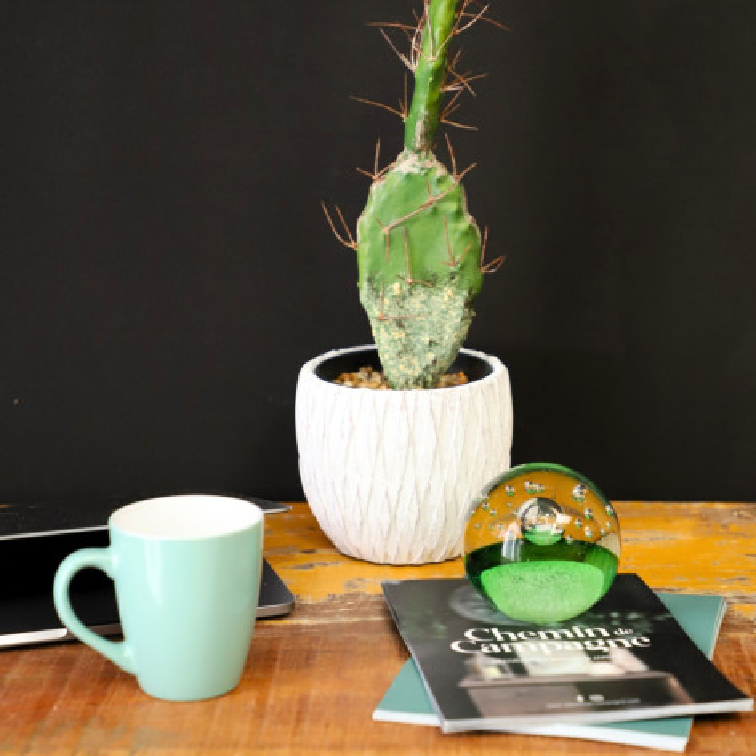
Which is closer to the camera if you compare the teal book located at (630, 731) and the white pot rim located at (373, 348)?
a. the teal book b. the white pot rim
a

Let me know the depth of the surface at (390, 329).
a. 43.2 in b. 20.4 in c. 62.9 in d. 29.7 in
a

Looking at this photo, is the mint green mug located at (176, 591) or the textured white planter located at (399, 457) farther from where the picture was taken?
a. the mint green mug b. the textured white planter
b

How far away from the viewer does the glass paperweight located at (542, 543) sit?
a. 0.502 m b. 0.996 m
b

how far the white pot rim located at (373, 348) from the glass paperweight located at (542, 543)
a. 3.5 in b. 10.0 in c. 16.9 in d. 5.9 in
b

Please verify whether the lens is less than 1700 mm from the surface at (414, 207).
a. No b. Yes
b

